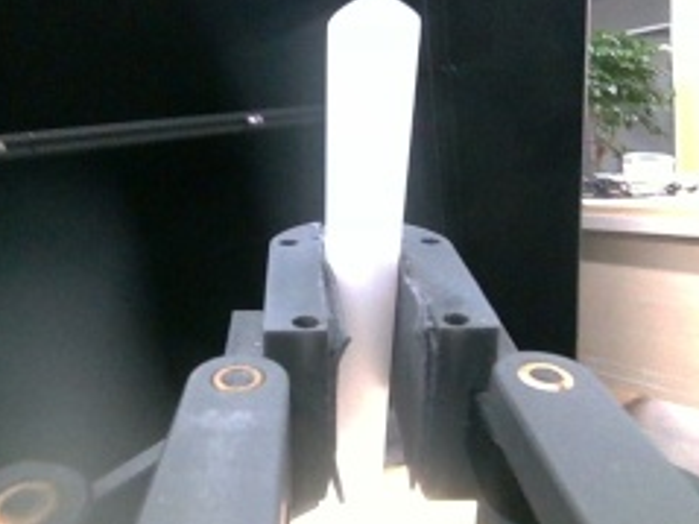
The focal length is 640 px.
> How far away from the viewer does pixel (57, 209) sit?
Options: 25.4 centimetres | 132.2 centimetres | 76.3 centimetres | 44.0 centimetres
132.2 centimetres
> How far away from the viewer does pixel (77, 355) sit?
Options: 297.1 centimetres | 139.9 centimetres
139.9 centimetres
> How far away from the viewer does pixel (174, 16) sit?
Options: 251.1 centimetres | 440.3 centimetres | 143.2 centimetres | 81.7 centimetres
143.2 centimetres
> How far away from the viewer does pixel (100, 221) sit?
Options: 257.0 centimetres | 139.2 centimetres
139.2 centimetres
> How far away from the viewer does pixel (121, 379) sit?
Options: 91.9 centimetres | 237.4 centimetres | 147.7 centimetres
147.7 centimetres
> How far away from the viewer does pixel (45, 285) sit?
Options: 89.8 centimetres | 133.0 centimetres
133.0 centimetres
